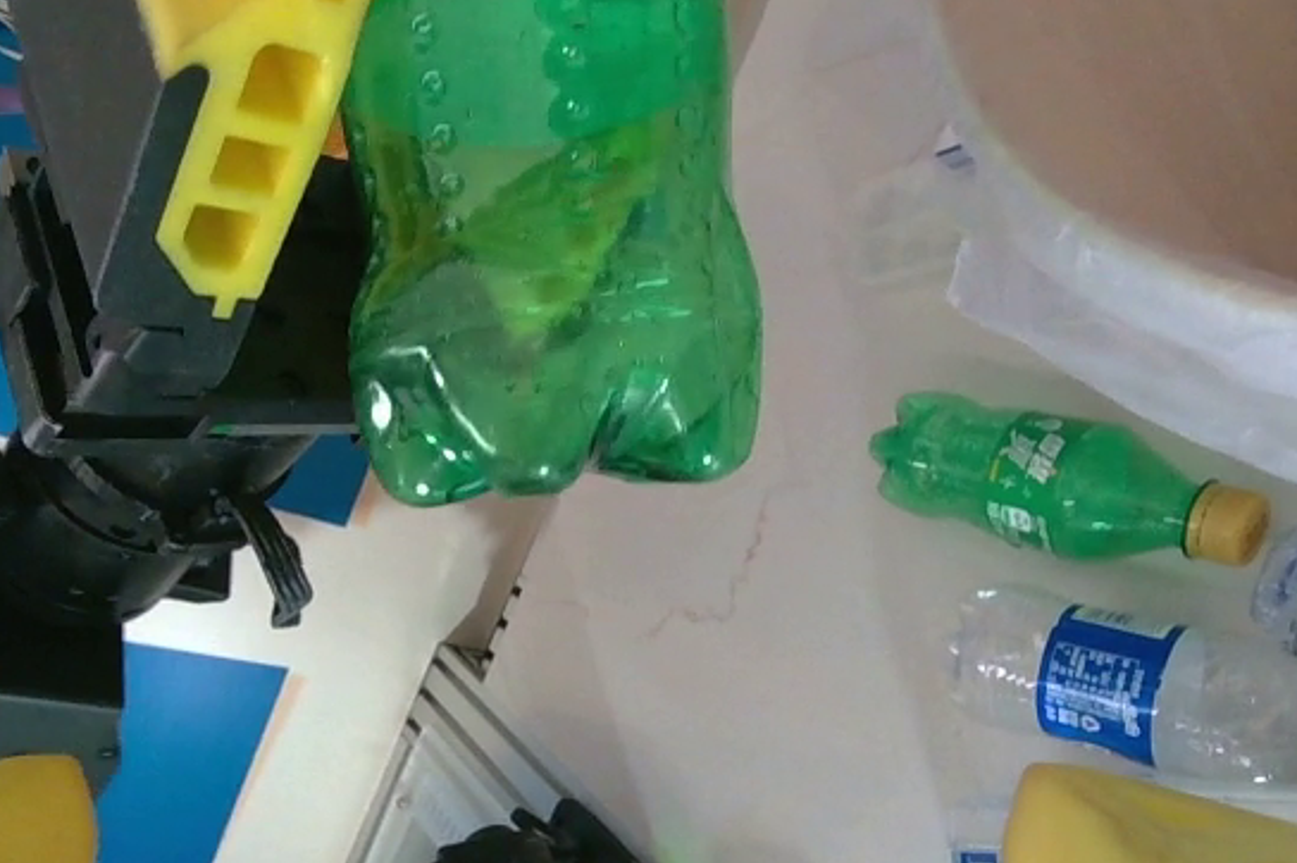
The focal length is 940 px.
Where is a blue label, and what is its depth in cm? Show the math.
Location: (1105, 661)
Opposite edges: (1090, 743), (1120, 615)
Size in the image = sqrt((1120 - 1090)^2 + (743 - 615)^2) = 131 px
Actual size ≈ 5.1 cm
Distance from the camera = focal length * actual size / size in the image = 940 * 5.1 / 131 = 36.6 cm
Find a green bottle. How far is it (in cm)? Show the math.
Location: (559, 325)
Opposite edges: (368, 203), (728, 191)
Size in the image = sqrt((728 - 368)^2 + (203 - 191)^2) = 360 px
Actual size ≈ 5.0 cm
Distance from the camera = focal length * actual size / size in the image = 940 * 5.0 / 360 = 13.1 cm
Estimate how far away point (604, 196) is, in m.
0.120
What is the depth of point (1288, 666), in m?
0.332
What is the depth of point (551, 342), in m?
0.119
